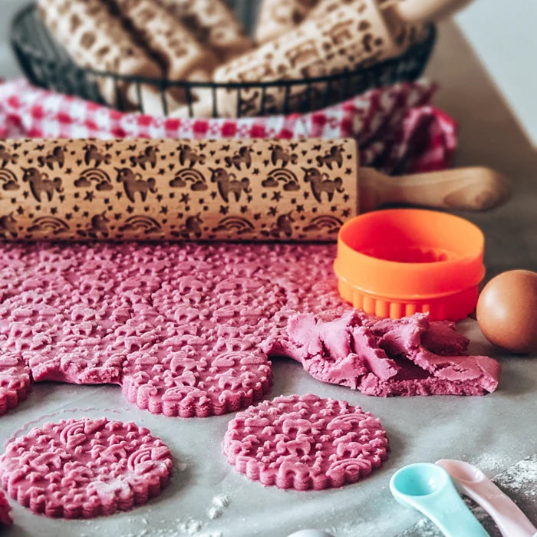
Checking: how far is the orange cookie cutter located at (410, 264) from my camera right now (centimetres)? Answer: 65.3
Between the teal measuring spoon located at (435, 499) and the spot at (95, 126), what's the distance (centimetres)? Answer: 38.7
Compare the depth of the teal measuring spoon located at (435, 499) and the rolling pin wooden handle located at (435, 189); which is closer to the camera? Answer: teal measuring spoon
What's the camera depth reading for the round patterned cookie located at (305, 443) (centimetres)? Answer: 57.0
